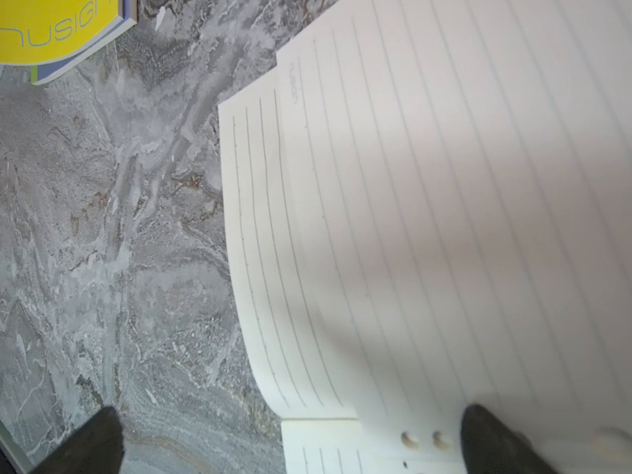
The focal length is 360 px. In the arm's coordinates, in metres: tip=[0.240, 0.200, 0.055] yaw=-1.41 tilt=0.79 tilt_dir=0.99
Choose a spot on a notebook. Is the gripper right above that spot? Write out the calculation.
Notebook: at (526, 165)
Going straight down, the gripper lands at: (366, 380)
Gap right in the image ≈ 0.050 m
Gap up in the image ≈ 0.065 m
Image right, in the arm's axes = (cos(yaw), sin(yaw)) = (cos(-1.41), sin(-1.41)) = (0.160, -0.987)
Image up, in the arm's axes = (-sin(yaw), cos(yaw)) = (0.987, 0.160)
Move = gap right × image right + gap up × image up = 0.050 × (0.160, -0.987) + 0.065 × (0.987, 0.160) = (0.072, -0.039) m
New position = tip + move = (0.240, 0.200) + (0.072, -0.039) = (0.312, 0.161) m
Distance to move = √(0.072² + (-0.039)²) = 0.082 m
Lined up (within 0.02 m)? 0.082 ≥ 0.02, so no
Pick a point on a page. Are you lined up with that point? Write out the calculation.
Page: at (295, 369)
Going straight down, the gripper lands at: (366, 380)
Gap right in the image ≈ -0.033 m
Gap up in the image ≈ -0.004 m
Image right, in the arm's axes = (cos(yaw), sin(yaw)) = (cos(-1.41), sin(-1.41)) = (0.160, -0.987)
Image up, in the arm's axes = (-sin(yaw), cos(yaw)) = (0.987, 0.160)
Move = gap right × image right + gap up × image up = -0.033 × (0.160, -0.987) + (-0.004) × (0.987, 0.160) = (-0.009, 0.032) m
New position = tip + move = (0.240, 0.200) + (-0.009, 0.032) = (0.231, 0.232) m
Distance to move = √((-0.009)² + 0.032²) = 0.033 m
Lined up (within 0.02 m)? 0.033 ≥ 0.02, so no
